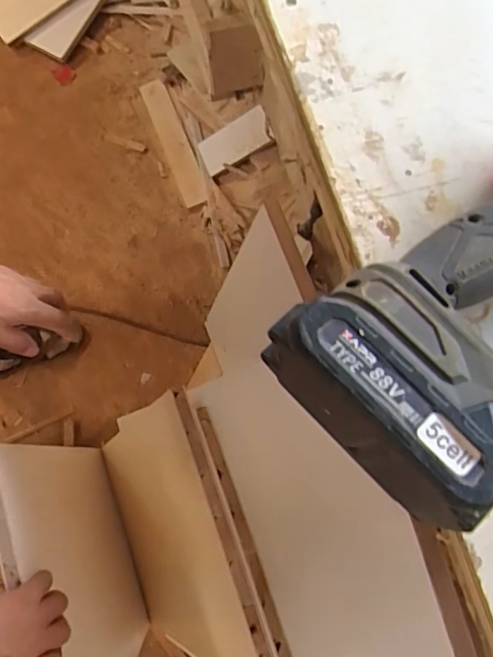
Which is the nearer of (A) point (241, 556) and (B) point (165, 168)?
(A) point (241, 556)

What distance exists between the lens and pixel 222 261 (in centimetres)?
112.5

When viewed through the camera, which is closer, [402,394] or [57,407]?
[402,394]

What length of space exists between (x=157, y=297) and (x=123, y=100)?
0.529 metres

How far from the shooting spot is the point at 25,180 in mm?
1199

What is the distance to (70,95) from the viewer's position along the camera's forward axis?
1270mm

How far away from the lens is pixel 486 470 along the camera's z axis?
0.641 ft

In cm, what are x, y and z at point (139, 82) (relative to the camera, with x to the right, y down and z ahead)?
(-26.5, -60.6, 125.6)

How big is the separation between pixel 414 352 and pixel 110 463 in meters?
0.824

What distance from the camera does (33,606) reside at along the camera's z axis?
45.3 cm

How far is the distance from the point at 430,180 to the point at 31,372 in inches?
38.33

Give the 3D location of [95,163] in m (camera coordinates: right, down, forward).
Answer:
(-0.368, -0.399, 1.222)

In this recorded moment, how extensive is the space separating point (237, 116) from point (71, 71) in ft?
1.520

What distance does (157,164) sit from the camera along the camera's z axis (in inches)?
47.39

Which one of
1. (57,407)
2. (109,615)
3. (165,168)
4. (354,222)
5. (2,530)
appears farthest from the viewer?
(165,168)

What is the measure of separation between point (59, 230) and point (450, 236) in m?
1.079

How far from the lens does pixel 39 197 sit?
119.0 centimetres

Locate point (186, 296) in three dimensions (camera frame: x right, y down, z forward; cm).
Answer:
(-13.5, -7.0, 111.3)

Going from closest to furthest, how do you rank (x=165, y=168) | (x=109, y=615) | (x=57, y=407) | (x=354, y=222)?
(x=354, y=222) → (x=109, y=615) → (x=57, y=407) → (x=165, y=168)

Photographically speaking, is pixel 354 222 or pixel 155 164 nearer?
pixel 354 222

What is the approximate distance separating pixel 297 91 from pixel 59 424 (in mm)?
915

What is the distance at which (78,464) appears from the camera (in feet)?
3.003

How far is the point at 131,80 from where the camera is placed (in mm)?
1254
